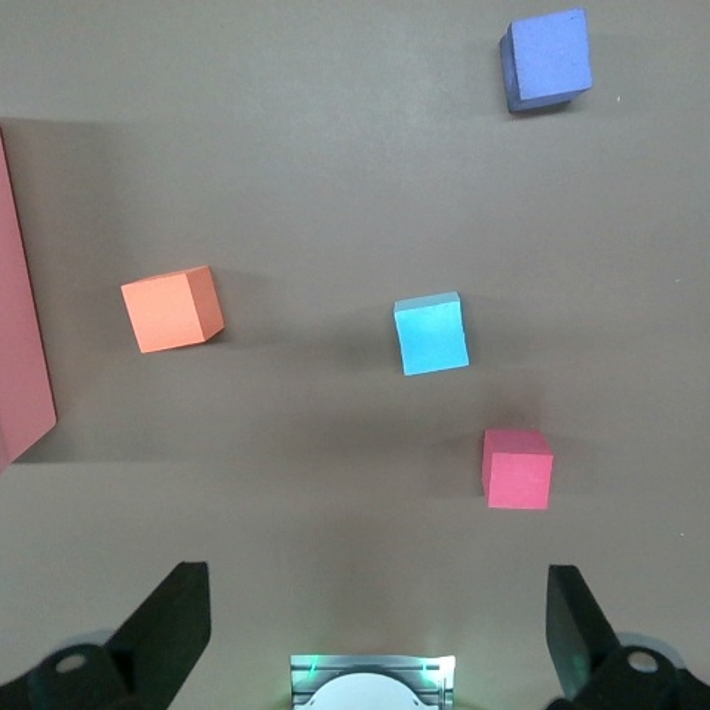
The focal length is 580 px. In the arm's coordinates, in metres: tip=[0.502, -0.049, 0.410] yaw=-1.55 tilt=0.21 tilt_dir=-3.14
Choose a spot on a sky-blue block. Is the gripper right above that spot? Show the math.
Sky-blue block: pixel (431, 329)
Where the gripper would land: (406, 312)
Offset right in the picture ≈ 0.022 m
Offset up in the picture ≈ -0.015 m
Picture right, in the arm's axes = (cos(yaw), sin(yaw)) = (cos(-1.55), sin(-1.55)) = (0.021, -1.000)
Picture up, in the arm's axes = (-sin(yaw), cos(yaw)) = (1.000, 0.021)
Move = offset right * picture right + offset up * picture up = 0.022 * (0.021, -1.000) + (-0.015) * (1.000, 0.021) = (-0.015, -0.022) m
New position = tip + move = (0.502, -0.049) + (-0.015, -0.022) = (0.487, -0.071) m
Length of the move = sqrt((-0.015)^2 + (-0.022)^2) = 0.027 m
Lined up (within 0.02 m)? 0.027 >= 0.02, so no
